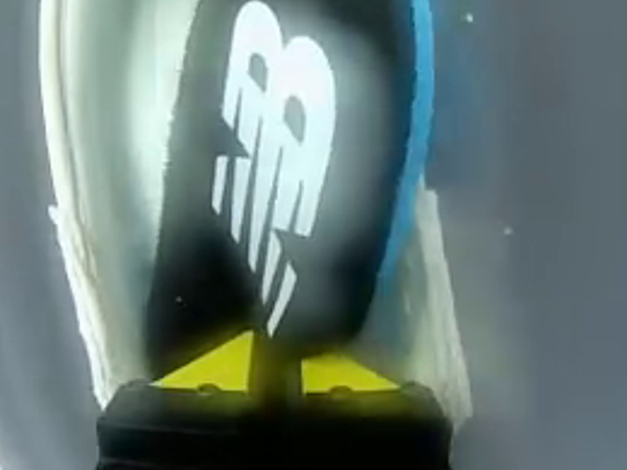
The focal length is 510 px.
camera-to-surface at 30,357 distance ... 215 mm
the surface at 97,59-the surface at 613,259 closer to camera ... the surface at 97,59
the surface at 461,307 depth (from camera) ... 198 mm
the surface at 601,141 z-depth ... 176 mm
